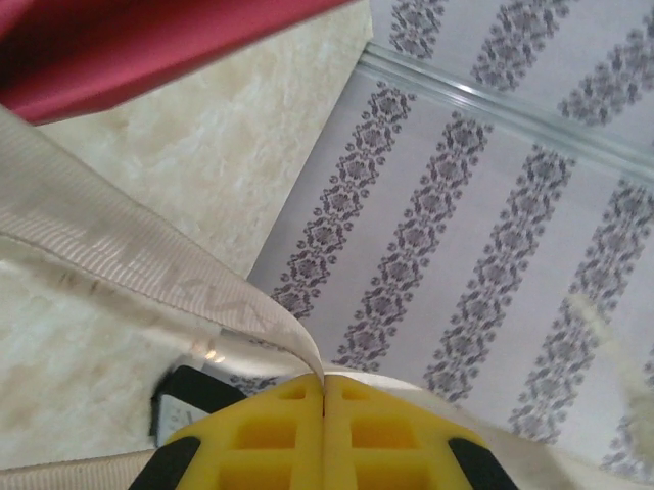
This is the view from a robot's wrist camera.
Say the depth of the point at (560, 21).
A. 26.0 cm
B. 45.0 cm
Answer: B
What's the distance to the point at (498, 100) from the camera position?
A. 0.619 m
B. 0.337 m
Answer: A
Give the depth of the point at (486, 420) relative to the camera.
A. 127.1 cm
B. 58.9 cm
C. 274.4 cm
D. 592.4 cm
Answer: B
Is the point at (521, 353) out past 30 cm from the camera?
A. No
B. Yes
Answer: B
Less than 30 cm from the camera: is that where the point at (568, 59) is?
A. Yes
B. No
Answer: B
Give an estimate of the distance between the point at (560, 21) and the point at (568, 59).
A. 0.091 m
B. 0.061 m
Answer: B
